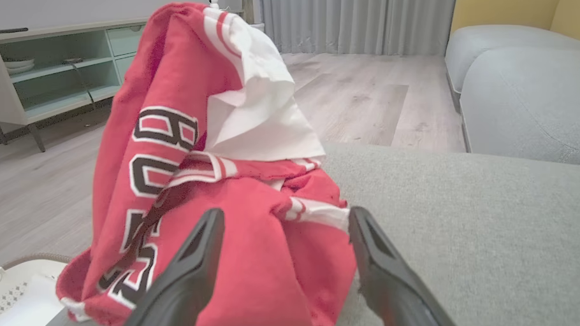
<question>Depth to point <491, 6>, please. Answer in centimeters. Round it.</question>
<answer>The depth of point <491, 6> is 232 cm.</answer>
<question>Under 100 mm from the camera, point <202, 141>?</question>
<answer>No</answer>
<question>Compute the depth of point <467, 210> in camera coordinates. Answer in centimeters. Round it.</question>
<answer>From the lens, point <467, 210> is about 27 cm away.</answer>
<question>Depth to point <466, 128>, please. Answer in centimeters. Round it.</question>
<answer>Along the camera's viewing axis, point <466, 128> is 113 cm out.</answer>
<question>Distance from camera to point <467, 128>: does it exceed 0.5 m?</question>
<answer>Yes</answer>
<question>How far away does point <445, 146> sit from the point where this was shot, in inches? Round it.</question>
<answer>The z-distance from the camera to point <445, 146> is 51 in.</answer>
